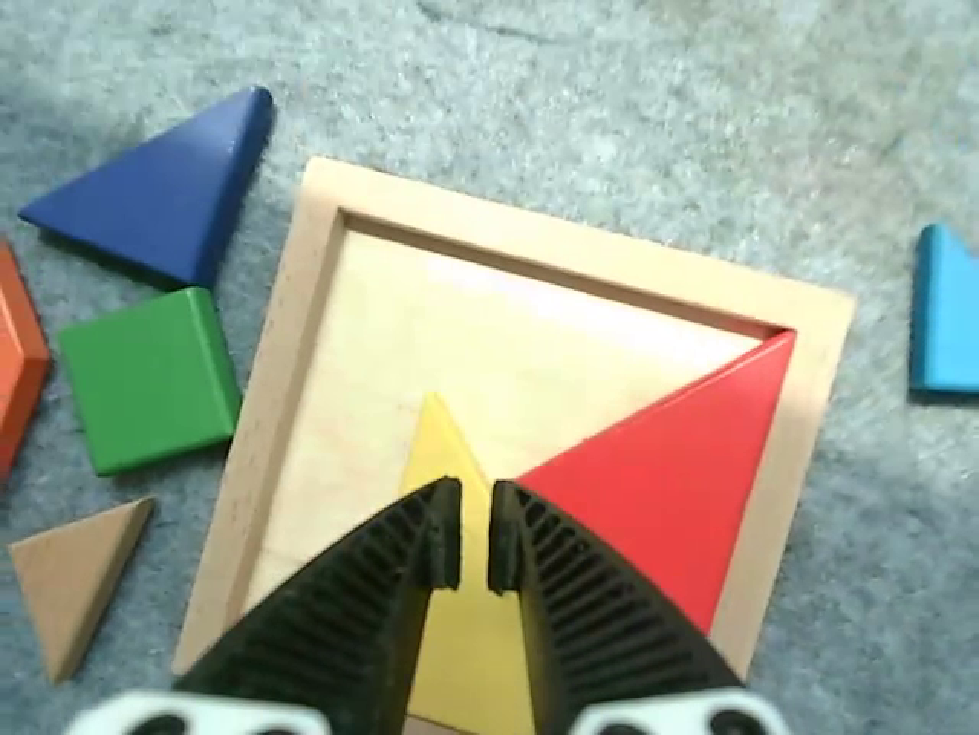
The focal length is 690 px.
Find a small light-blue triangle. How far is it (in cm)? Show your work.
Location: (946, 276)
Edges: (944, 225), (944, 391)
Size in pixels = 391 - 225 = 166 px
True size ≈ 3.4 cm
Depth = focal length × true size / size in pixels = 690 × 3.4 / 166 = 14.1 cm
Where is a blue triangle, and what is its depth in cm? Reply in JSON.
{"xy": [158, 207], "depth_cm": 15.7}
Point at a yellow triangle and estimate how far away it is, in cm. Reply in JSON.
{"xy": [470, 688], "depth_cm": 15.2}
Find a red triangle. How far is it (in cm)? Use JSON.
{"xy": [661, 483], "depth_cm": 14.7}
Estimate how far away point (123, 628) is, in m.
0.167
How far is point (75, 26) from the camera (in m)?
0.168
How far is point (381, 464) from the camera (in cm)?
15.8
